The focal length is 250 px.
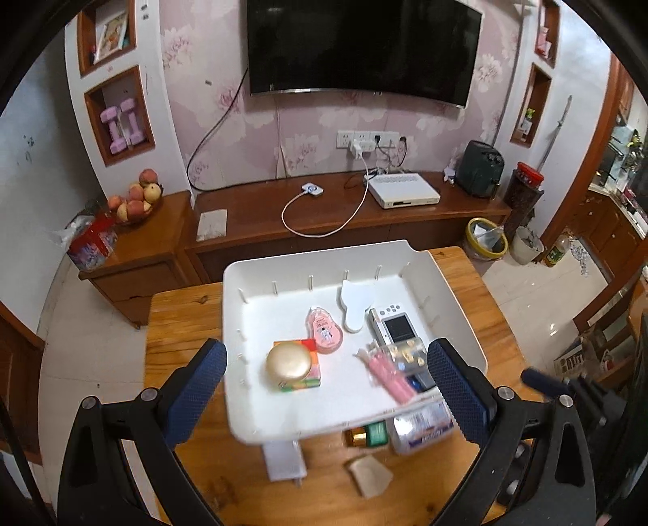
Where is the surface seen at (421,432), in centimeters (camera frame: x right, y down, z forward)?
(12.1, 20.1, 24.4)

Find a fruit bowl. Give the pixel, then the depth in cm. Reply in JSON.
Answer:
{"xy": [135, 202], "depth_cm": 70.4}

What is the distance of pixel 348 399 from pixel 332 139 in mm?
1101

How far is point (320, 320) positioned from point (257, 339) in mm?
99

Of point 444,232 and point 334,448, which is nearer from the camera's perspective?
point 334,448

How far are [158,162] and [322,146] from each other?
758 millimetres

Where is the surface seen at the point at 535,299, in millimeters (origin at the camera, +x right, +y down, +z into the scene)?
(1382, 191, 1190)

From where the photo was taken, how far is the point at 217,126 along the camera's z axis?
867 mm

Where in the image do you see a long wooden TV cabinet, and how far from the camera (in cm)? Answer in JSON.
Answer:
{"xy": [344, 218], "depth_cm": 98.0}

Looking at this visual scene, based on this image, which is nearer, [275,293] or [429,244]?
[275,293]

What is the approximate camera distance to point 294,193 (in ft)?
3.56

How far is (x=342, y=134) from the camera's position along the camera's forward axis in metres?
1.05

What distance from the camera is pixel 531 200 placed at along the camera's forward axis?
3.576ft

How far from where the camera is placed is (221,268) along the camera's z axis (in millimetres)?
992

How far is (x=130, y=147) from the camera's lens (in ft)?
2.36

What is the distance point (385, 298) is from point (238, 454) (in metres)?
0.33

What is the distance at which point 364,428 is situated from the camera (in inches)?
9.90

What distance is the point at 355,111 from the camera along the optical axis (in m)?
0.97

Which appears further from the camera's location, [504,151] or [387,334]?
[504,151]

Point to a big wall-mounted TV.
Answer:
(360, 48)
